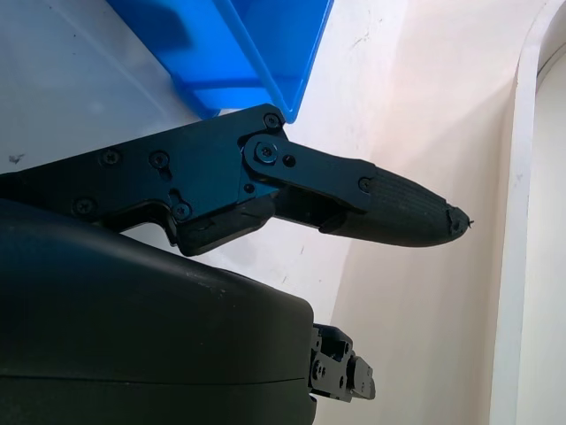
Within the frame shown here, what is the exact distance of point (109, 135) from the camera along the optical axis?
0.629 feet

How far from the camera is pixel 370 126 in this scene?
56.4 centimetres

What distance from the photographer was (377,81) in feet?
1.827

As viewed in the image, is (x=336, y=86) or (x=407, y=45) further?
(x=407, y=45)

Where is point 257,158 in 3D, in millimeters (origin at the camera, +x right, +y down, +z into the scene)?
(-8, -13, 84)

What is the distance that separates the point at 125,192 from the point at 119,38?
15.7cm

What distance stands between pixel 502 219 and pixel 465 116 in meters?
0.213

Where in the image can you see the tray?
(266,53)

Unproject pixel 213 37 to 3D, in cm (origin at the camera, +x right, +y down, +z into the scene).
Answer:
(-3.9, -8.8, 17.4)

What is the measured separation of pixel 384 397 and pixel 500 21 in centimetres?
72.8

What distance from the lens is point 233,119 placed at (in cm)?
8.7

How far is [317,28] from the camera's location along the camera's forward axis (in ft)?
0.684

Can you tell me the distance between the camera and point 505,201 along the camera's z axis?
55.3 centimetres

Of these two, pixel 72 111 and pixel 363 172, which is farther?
pixel 72 111

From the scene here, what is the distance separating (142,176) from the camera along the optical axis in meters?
0.076

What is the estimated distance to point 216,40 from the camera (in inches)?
6.87

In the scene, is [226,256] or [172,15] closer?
[172,15]

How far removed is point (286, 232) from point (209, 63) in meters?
0.223
